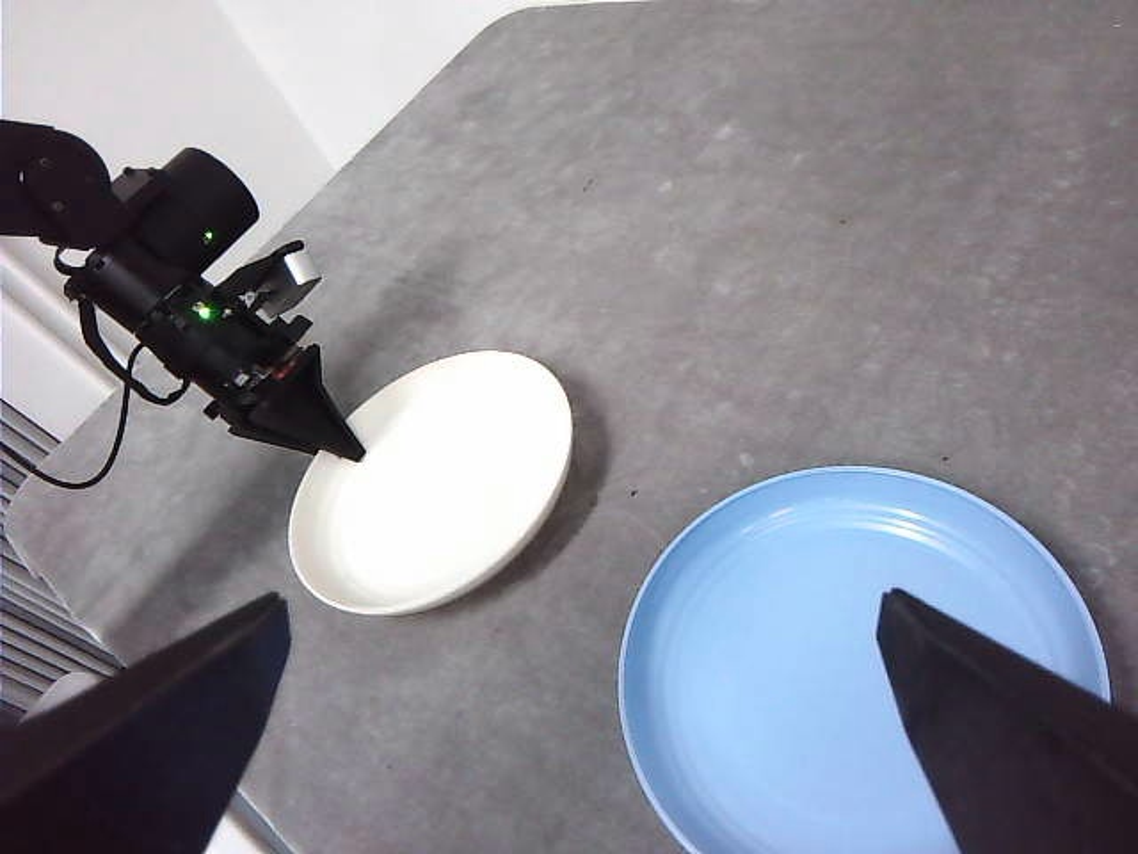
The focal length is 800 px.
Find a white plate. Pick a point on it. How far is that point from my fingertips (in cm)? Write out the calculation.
Where the fingertips would meet: pixel (589, 617), depth ≈ 12.3 cm
White plate: pixel (400, 529), depth ≈ 50.5 cm
Ahead = object depth - fingertip depth = 50.5 - 12.3 = 38.2 cm
Right of the fingertips ≈ -11.6 cm
Down from the fingertips ≈ 3.6 cm
Total distance = √(ahead² + right² + down²) = √(38.2² + (-11.6)² + 3.6²) = 40.1 cm
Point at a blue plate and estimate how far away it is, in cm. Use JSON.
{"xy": [765, 737], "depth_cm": 35.7}
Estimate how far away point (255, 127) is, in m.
1.34
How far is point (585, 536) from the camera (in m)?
0.46
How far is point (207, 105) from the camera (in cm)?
127.6
